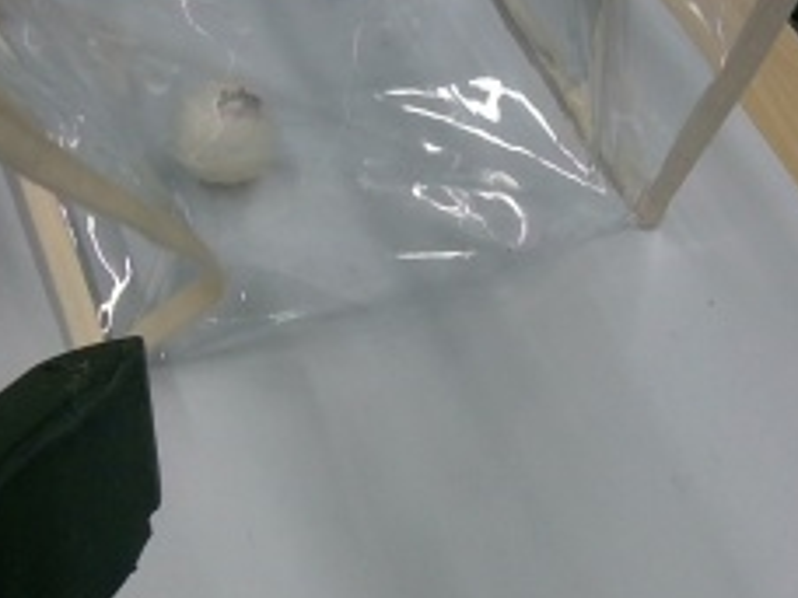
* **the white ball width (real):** 4 cm
